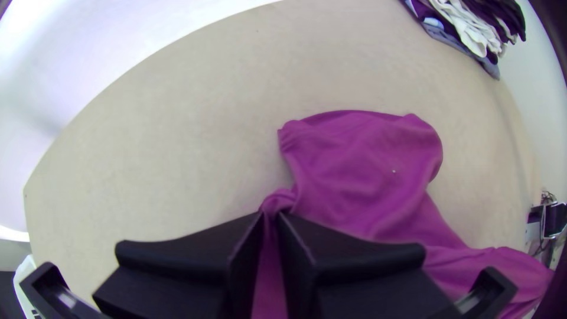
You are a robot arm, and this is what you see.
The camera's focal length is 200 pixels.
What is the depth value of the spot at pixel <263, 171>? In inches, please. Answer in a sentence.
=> From the lens, the spot at pixel <263, 171> is about 7.0 inches away.
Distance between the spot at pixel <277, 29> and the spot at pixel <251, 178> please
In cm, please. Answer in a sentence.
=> In the real scene, the spot at pixel <277, 29> and the spot at pixel <251, 178> are separated by 19.5 centimetres, point to point.
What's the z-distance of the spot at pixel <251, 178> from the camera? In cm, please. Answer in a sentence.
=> The range from the camera to the spot at pixel <251, 178> is 17.7 centimetres.
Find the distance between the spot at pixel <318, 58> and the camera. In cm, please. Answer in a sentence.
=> The spot at pixel <318, 58> has a depth from the camera of 21.1 centimetres.
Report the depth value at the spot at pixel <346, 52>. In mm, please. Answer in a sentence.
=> The spot at pixel <346, 52> has a depth from the camera of 215 millimetres.
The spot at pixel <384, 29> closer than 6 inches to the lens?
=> No.
